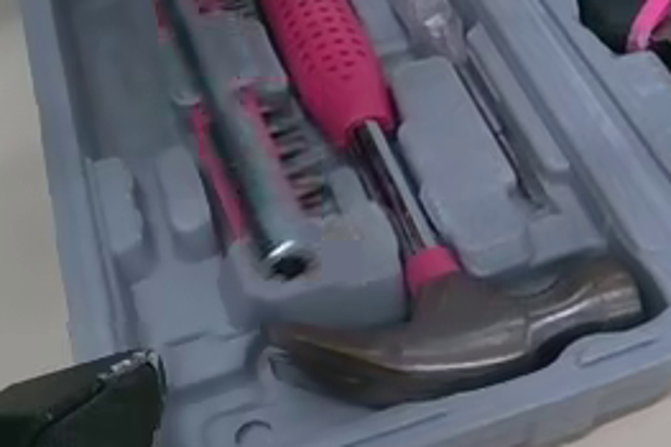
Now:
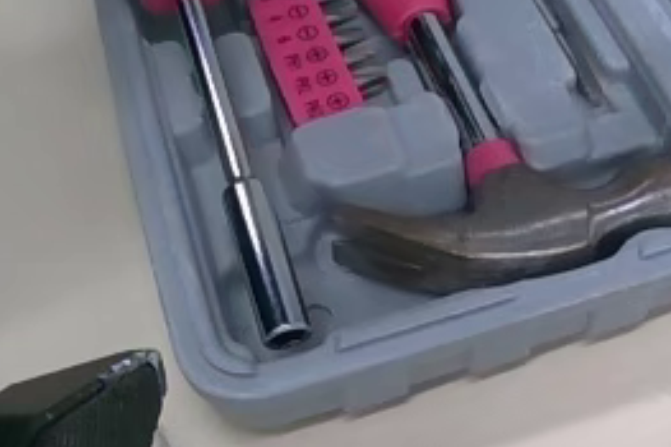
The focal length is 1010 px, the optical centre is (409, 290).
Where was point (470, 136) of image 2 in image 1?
[410, 245]
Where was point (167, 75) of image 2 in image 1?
[107, 192]
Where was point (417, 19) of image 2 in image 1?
[359, 127]
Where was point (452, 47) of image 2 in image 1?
[394, 154]
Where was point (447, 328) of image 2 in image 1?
[381, 445]
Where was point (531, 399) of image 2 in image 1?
out of view
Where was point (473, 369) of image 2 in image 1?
out of view
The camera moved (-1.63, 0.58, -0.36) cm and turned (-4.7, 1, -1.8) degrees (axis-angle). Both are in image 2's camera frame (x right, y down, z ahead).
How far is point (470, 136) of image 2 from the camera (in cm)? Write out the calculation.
Same point in image 1: (410, 245)
Lens distortion: small
With the camera's turn undone = (410, 245) rotated by (4.7, -1, 1.8) degrees = (395, 161)
Shift in x = 395 − 470 = -75 px
Pixels from centre = 395 − 409 = -14 px
Depth = (focal length × move right − pixels from centre × move ahead) ÷ shift = (1010 × (-1.63) − (-14) × (-0.36)) ÷ (-75) = (-1646.3 − 5.04) ÷ (-75) = -1651.34 ÷ (-75) = 22.0 cm
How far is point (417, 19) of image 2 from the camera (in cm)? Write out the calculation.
Same point in image 1: (359, 127)
Lens distortion: small
With the camera's turn undone = (359, 127) rotated by (4.7, -1, 1.8) degrees = (347, 39)
Shift in x = 347 − 417 = -70 px
Pixels from centre = 347 − 409 = -62 px
Depth = (focal length × move right − pixels from centre × move ahead) ÷ shift = (1010 × (-1.63) − (-62) × (-0.36)) ÷ (-70) = (-1646.3 − 22.32) ÷ (-70) = -1668.62 ÷ (-70) = 23.8 cm
